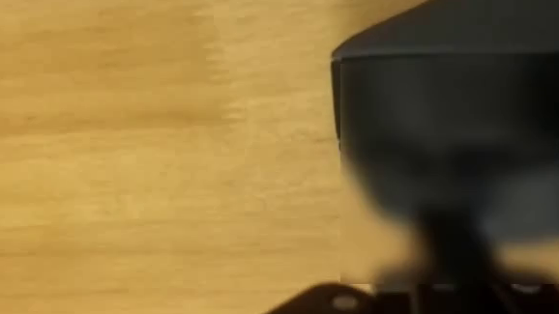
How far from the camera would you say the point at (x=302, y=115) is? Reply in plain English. About 21 cm from the camera.
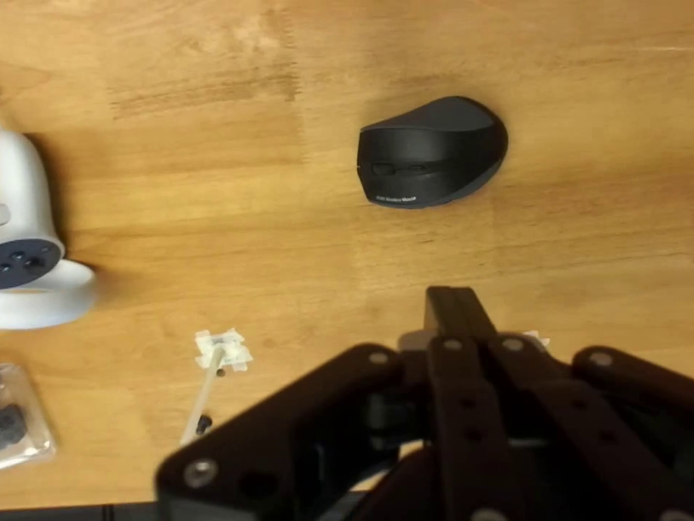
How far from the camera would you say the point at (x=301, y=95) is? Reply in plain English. About 37 cm from the camera.
